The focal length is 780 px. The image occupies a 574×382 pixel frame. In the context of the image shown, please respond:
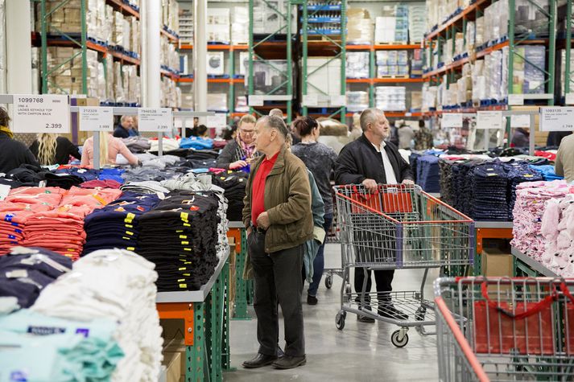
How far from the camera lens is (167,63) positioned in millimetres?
19609

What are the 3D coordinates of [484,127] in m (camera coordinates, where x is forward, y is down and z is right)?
(9.30, -0.76, 2.36)

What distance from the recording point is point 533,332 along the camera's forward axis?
9.58ft

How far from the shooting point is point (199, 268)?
409 centimetres

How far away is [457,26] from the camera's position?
57.5 feet

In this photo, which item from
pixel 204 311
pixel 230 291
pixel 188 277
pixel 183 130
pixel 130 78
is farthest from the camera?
pixel 130 78

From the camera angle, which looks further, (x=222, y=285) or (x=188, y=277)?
(x=222, y=285)

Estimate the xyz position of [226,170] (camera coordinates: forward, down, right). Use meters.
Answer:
(7.14, -0.18, -0.55)

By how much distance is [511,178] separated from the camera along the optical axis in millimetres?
6750

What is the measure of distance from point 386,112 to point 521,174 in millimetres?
15692

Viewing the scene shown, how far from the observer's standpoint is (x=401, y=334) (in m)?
6.29

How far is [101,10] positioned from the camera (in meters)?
13.3

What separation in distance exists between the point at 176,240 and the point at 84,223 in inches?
18.6

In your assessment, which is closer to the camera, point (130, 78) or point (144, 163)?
point (144, 163)

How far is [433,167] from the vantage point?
397 inches

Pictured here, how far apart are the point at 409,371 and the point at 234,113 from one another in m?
17.5

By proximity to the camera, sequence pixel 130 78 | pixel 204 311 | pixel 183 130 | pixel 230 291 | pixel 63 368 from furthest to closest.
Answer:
pixel 130 78 > pixel 183 130 > pixel 230 291 > pixel 204 311 > pixel 63 368

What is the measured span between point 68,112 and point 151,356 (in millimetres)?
4071

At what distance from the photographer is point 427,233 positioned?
607cm

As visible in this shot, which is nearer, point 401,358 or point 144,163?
point 401,358

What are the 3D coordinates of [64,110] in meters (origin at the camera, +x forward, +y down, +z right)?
(5.99, -0.62, -1.71)

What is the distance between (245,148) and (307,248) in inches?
89.8

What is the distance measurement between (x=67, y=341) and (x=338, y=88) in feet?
42.9
